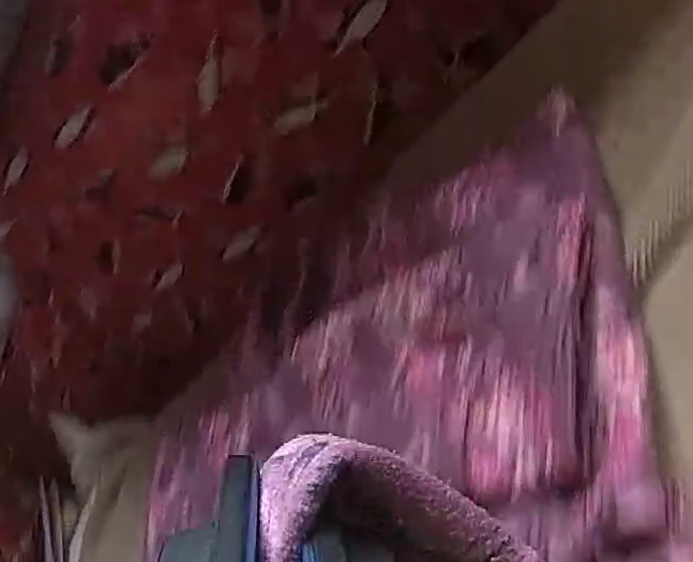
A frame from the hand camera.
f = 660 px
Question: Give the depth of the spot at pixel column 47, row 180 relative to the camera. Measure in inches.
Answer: 20.1 in

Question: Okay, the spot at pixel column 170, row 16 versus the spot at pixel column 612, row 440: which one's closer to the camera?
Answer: the spot at pixel column 612, row 440

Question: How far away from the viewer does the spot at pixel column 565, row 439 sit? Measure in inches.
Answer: 7.3 in

